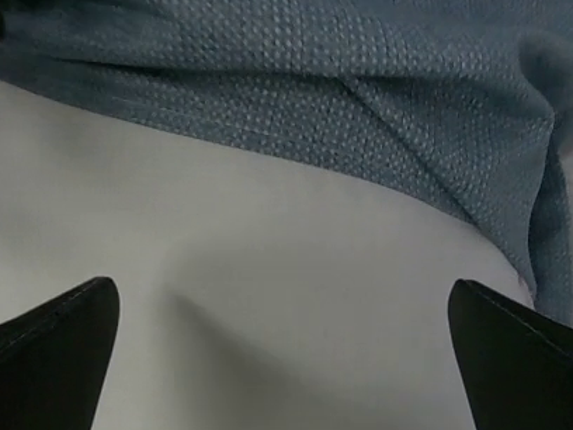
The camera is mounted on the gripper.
**How far off is the pillow at 188,240 from whoever took this picture (cm)? Use a full sentence.**
Along the camera's viewing axis, the pillow at 188,240 is 17.6 cm out.

**Check which of the surface at 69,125 and the surface at 562,340 is farther from the camera. Use a full sentence.**
Out of the surface at 69,125 and the surface at 562,340, the one further from the camera is the surface at 69,125.

**Looking at this photo, what's the depth of the surface at 107,319 (cm)? Use a full sentence.**
In this image, the depth of the surface at 107,319 is roughly 14.1 cm.

**How far is the surface at 90,20 from where the picture was taken (cm)? Use a full sentence.**
The camera is separated from the surface at 90,20 by 16.4 cm.

**At what distance from the camera does the surface at 215,373 appear (cm)? Use a full sentence.**
Along the camera's viewing axis, the surface at 215,373 is 17.8 cm out.

**need distance the pillow at 188,240 to the surface at 215,373
(in cm) Use a full sentence.**
Taking depth into account, the pillow at 188,240 and the surface at 215,373 are 4.3 cm apart.

**Can you tell how far the surface at 308,236 is from the camera (cm)? Use a full sentence.**
The distance between the camera and the surface at 308,236 comes out to 17.3 cm.

